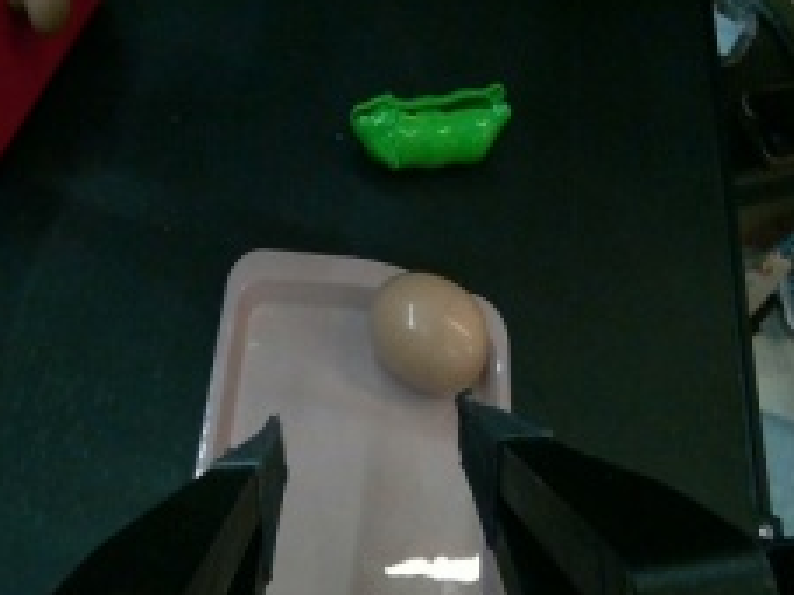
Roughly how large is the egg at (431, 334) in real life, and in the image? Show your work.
Actual size ≈ 5.4 cm
Endpoints: (372, 334), (484, 334)
Apparent size = 484 - 372 = 112 px
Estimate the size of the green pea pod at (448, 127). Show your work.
Actual size ≈ 8.7 cm
Endpoints: (359, 136), (505, 122)
Apparent size = √((505 - 359)² + (136 - 122)²) = 147 px
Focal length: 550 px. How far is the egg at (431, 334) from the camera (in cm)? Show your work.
Depth = focal length × actual size / apparent size = 550 × 5.4 / 112 = 26.5 cm
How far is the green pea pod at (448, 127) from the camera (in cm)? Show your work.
Depth = focal length × actual size / apparent size = 550 × 8.7 / 147 = 32.6 cm
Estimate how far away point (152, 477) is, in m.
0.251
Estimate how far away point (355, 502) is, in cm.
26.3
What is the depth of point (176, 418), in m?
0.261
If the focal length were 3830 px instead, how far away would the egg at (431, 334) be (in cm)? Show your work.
Depth = focal length × actual size / apparent size = 3830 × 5.4 / 112 = 184.7 cm
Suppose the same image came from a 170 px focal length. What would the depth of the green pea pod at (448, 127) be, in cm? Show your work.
Depth = focal length × actual size / apparent size = 170 × 8.7 / 147 = 10.1 cm
